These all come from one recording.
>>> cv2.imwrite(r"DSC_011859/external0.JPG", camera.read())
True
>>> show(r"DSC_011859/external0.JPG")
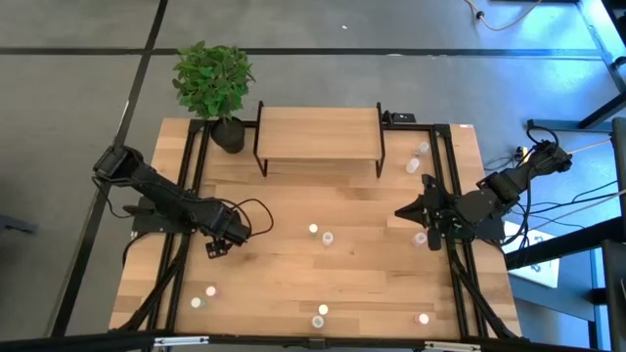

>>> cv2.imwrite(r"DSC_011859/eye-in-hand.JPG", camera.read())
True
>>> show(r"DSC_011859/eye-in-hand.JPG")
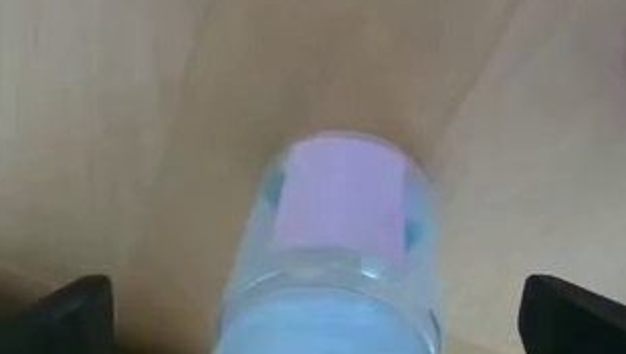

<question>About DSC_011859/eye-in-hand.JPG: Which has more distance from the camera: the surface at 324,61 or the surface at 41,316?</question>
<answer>the surface at 324,61</answer>
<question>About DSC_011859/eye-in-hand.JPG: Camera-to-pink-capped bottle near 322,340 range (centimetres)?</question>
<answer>approximately 8 centimetres</answer>
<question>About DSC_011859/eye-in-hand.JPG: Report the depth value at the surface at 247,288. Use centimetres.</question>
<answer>approximately 9 centimetres</answer>
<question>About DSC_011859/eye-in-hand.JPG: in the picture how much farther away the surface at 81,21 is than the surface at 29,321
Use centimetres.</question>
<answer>approximately 3 centimetres</answer>
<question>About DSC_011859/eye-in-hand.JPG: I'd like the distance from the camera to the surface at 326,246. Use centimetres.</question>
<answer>approximately 9 centimetres</answer>
